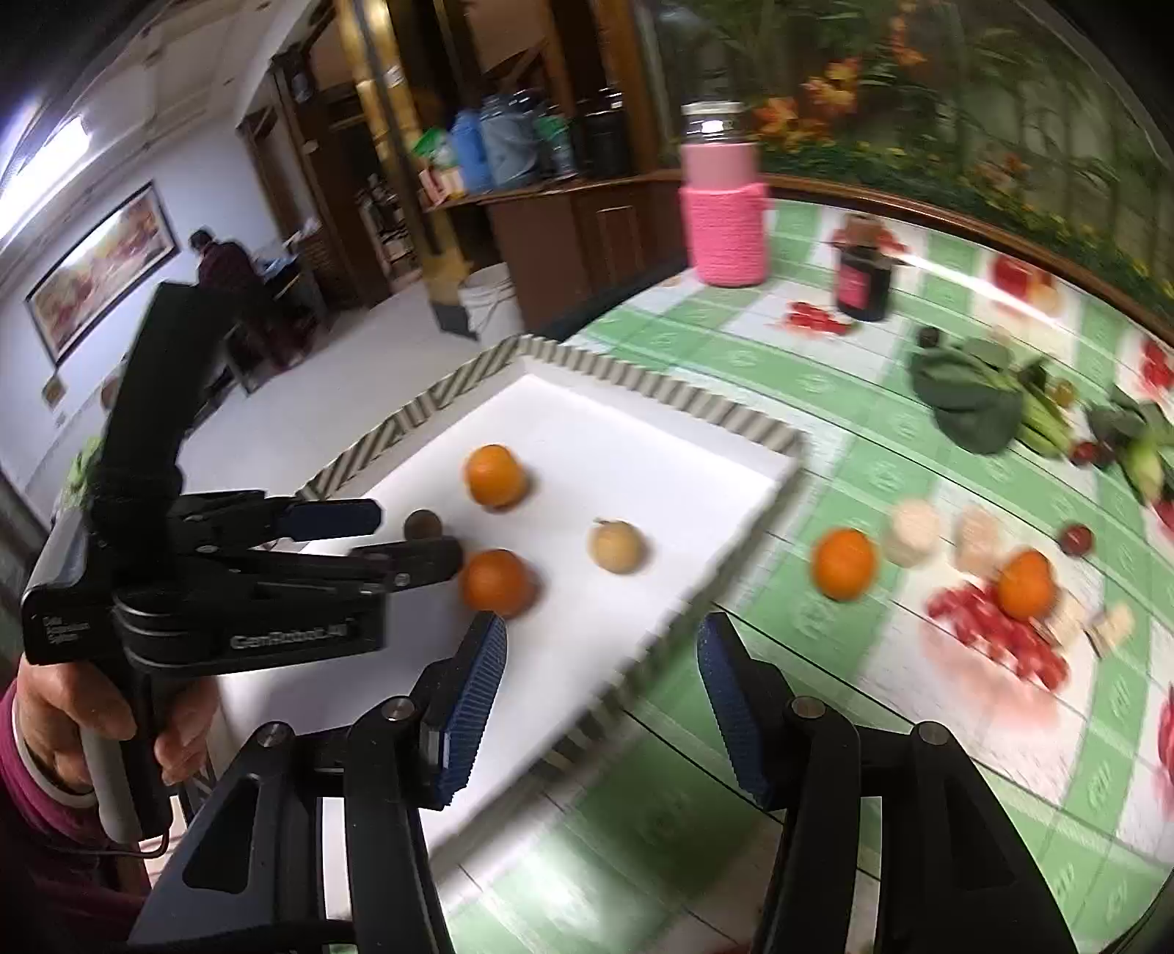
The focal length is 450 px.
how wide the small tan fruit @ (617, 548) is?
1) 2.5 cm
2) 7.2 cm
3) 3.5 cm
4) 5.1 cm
1
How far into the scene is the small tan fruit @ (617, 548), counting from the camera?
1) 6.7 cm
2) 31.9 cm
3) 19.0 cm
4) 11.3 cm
3
